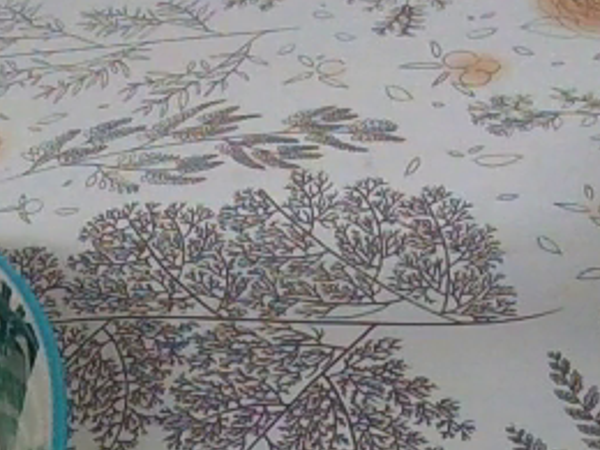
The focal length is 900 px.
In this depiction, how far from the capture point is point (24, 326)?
0.140m

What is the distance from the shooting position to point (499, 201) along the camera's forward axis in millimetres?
230

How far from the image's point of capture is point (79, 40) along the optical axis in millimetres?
303

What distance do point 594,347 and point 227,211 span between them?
0.307 ft

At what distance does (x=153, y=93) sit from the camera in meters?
0.277

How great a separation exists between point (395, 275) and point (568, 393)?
0.047m

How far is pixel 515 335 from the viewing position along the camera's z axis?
0.200 meters

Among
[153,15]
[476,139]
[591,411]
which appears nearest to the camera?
[591,411]

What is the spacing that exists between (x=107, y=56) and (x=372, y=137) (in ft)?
0.320

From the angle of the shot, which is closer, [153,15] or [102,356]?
[102,356]

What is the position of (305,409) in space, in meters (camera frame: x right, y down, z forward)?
(0.001, 0.039, 0.189)

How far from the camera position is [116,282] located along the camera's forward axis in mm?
220

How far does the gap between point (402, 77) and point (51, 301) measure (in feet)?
0.397

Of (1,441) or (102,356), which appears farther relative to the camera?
(102,356)

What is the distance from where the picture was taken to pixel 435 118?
25.5 centimetres

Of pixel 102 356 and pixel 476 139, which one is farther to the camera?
pixel 476 139

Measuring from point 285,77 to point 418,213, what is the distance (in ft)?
0.234

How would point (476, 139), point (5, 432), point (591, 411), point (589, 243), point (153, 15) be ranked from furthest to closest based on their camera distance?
point (153, 15) > point (476, 139) > point (589, 243) > point (591, 411) > point (5, 432)

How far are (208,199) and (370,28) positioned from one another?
8.7cm

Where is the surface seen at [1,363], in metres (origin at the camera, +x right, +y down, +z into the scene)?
(-0.051, 0.024, 0.149)

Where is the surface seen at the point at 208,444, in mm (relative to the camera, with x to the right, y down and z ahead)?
(-19, 46, 184)

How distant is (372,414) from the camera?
0.187m

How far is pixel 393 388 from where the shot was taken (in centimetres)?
19.2
